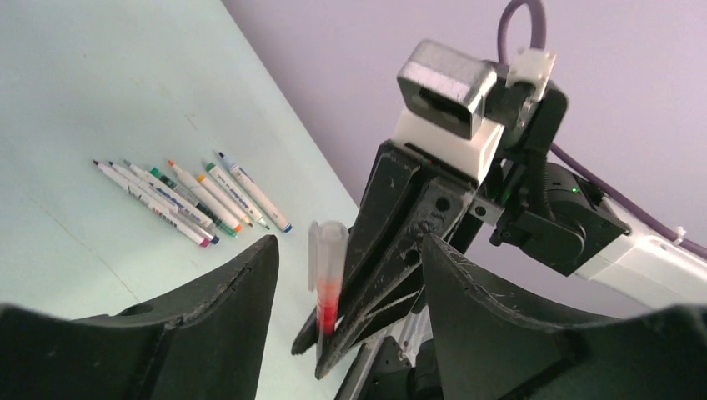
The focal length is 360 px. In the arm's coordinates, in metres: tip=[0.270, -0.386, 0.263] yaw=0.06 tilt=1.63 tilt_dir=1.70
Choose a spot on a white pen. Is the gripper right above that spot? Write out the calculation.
White pen: pixel (237, 171)
Where the gripper would land: (98, 380)
Error right in the picture ≈ 0.042 m
Error up in the picture ≈ 0.266 m
Picture right, in the arm's axes = (cos(yaw), sin(yaw)) = (cos(0.06), sin(0.06)) = (0.998, 0.060)
Picture up, in the arm's axes = (-sin(yaw), cos(yaw)) = (-0.060, 0.998)
Move = error right * picture right + error up * picture up = 0.042 * (0.998, 0.060) + 0.266 * (-0.060, 0.998) = (0.026, 0.268) m
New position = tip + move = (0.270, -0.386) + (0.026, 0.268) = (0.296, -0.118) m
Length of the move = sqrt(0.026^2 + 0.268^2) = 0.269 m
Lined up (within 0.02 m)? 0.269 >= 0.02, so no
